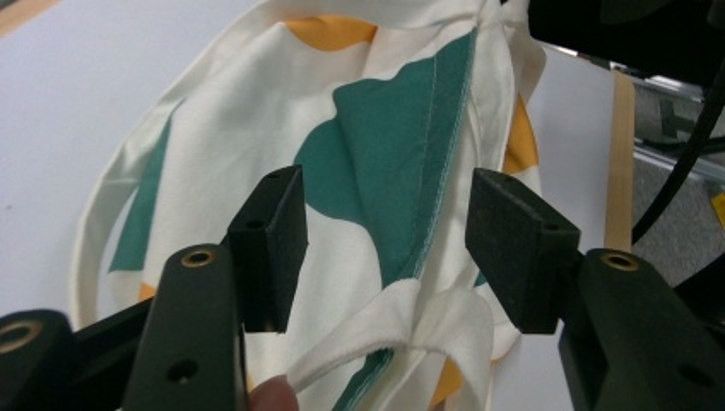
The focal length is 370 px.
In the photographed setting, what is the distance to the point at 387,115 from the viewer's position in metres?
0.21

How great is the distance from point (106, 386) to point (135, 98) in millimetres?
288

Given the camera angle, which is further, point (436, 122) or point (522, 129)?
point (522, 129)

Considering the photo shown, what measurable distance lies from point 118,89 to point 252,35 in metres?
0.14

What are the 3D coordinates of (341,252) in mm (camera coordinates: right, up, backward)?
(-12, -27, -214)

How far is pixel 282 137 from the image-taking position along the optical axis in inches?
9.88

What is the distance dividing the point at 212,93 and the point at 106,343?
0.572 ft

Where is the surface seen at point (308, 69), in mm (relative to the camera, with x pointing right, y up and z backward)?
(-38, 95, -259)

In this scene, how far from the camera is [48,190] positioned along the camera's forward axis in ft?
0.80

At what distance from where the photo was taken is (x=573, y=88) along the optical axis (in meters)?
0.36

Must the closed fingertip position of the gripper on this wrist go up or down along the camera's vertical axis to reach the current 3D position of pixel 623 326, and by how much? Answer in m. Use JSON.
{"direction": "down", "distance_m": 0.023}

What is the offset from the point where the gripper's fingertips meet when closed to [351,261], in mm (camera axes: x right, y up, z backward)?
(-11, -36, -103)

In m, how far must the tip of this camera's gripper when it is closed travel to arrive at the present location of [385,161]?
0.09

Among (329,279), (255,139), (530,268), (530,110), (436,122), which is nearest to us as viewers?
(530,268)

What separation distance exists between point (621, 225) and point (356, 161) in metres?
0.22

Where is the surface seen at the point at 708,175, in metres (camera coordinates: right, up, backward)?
(1.132, 0.099, -1.205)

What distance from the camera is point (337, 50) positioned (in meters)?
0.27

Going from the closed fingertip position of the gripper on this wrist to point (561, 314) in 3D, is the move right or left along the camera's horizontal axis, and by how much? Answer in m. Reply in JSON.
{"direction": "right", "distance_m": 0.038}

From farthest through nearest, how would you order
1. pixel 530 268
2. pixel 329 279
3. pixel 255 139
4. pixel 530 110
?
pixel 530 110 > pixel 255 139 > pixel 329 279 > pixel 530 268

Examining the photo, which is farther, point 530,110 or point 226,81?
point 530,110

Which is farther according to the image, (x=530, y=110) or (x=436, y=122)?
(x=530, y=110)

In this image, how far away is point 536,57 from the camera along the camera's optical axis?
24.2 cm

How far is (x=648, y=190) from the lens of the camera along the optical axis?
1.15m

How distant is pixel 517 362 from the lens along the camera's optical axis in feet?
0.72

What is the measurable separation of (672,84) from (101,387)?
6.264 ft

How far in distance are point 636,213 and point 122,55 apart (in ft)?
4.25

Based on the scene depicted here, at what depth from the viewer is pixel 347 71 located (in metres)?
0.28
